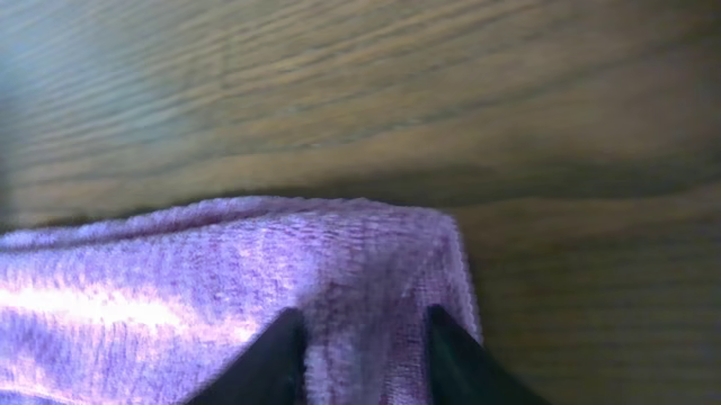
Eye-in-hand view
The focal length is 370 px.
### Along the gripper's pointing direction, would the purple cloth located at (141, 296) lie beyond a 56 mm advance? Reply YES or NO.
NO.

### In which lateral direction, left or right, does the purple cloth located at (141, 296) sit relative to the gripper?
Left.

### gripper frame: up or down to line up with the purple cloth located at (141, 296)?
Down.

